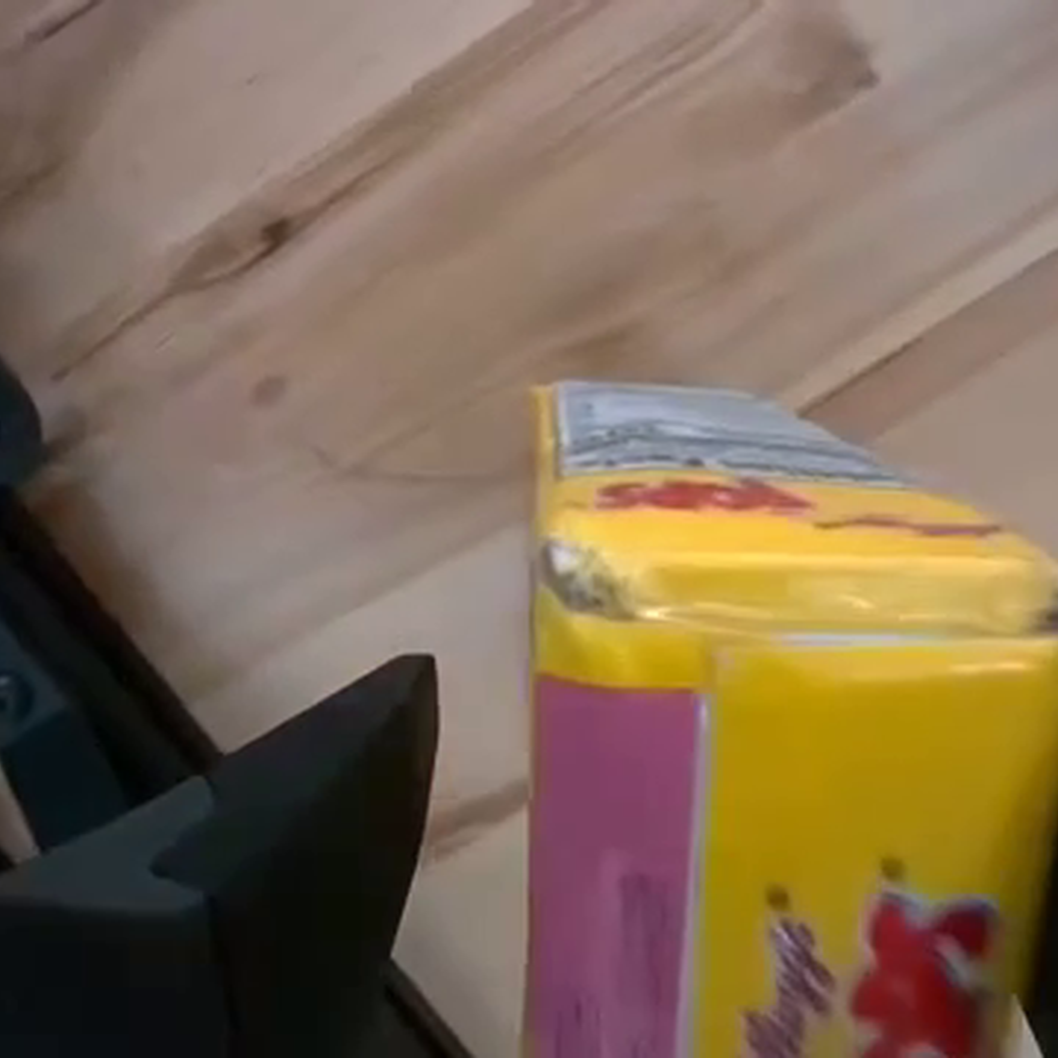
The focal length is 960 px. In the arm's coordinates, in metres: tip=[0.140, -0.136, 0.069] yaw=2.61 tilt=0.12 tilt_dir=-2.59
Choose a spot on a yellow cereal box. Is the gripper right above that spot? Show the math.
Yellow cereal box: at (792, 747)
Going straight down, the gripper lands at: (694, 703)
Offset right in the image ~ 0.000 m
Offset up in the image ~ 0.015 m (as if seen from straight overhead; perspective puts the point's pixel below the landing spot)
Image right, in the arm's axes = (cos(yaw), sin(yaw)) = (cos(2.61), sin(2.61)) = (-0.862, 0.507)
Image up, in the arm's axes = (-sin(yaw), cos(yaw)) = (-0.507, -0.862)
Move = offset right * image right + offset up * image up = 0.000 * (-0.862, 0.507) + 0.015 * (-0.507, -0.862) = (-0.008, -0.013) m
New position = tip + move = (0.140, -0.136) + (-0.008, -0.013) = (0.132, -0.149) m
Length of the move = sqrt((-0.008)**2 + (-0.013)**2) = 0.015 m
Lined up (within 0.02 m)? 0.015 < 0.02, so yes
